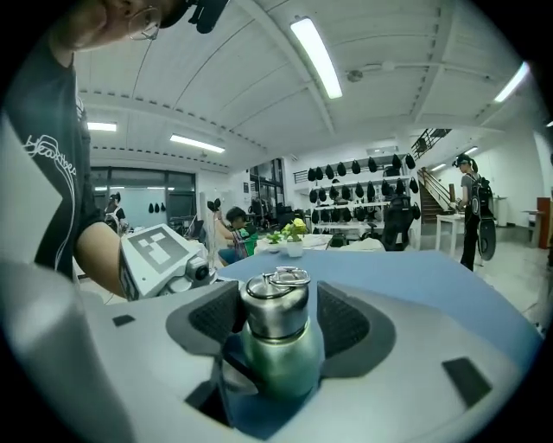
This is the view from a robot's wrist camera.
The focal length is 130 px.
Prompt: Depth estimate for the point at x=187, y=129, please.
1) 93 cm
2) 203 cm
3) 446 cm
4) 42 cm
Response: 2

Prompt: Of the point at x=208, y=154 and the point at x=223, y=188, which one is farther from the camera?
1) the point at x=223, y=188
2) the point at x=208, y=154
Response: 1

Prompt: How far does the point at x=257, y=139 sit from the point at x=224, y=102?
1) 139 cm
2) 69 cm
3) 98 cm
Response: 1

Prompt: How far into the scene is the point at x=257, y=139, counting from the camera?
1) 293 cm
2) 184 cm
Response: 1

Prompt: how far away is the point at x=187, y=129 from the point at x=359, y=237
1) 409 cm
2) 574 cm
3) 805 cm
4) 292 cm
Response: 1

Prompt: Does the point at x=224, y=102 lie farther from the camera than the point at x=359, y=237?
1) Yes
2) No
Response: 2

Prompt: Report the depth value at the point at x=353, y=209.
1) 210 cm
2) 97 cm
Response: 1

